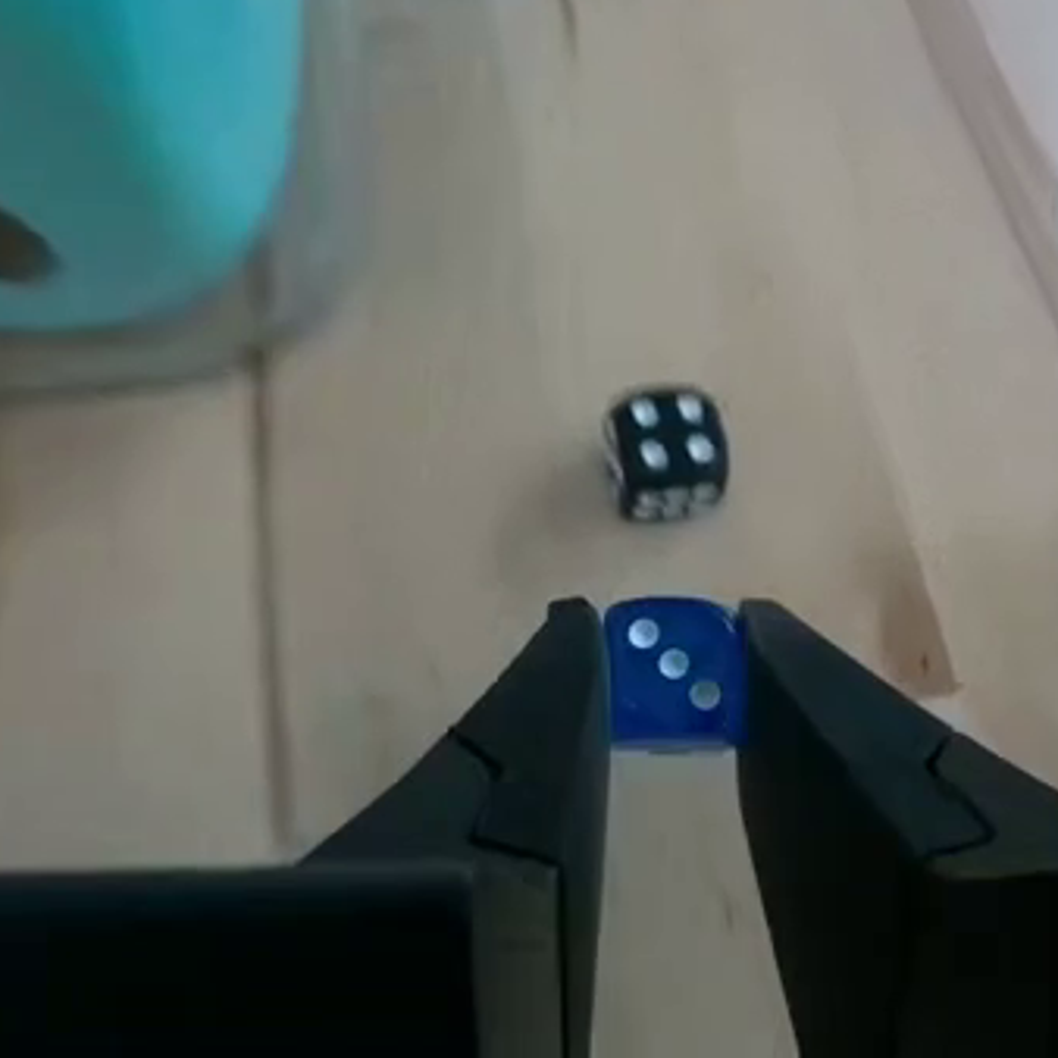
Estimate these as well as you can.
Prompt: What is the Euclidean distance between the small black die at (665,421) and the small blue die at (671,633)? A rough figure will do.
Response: 0.04 m.

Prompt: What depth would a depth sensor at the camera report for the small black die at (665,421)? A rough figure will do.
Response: 0.13 m.

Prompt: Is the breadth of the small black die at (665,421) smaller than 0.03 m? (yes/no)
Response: Yes.

